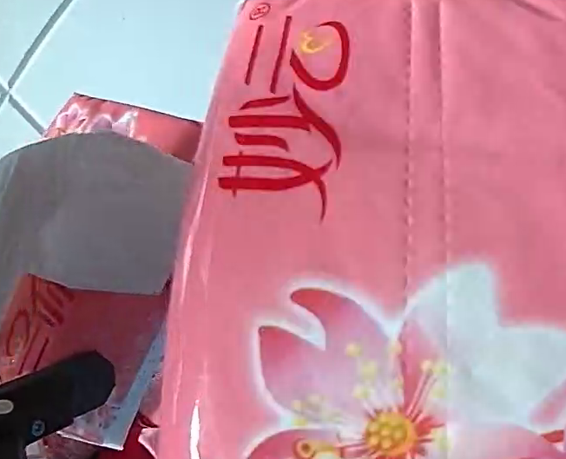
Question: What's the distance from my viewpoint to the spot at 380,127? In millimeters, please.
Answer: 89 millimeters, roughly.

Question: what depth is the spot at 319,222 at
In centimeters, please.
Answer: I'd say 8.5 centimeters.

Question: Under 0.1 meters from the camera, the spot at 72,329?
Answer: no

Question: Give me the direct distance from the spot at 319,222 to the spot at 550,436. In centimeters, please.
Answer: Approximately 4.8 centimeters.

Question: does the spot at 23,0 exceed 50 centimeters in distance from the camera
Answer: yes

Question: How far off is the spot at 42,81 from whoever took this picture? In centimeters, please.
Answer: About 84.8 centimeters from the camera.

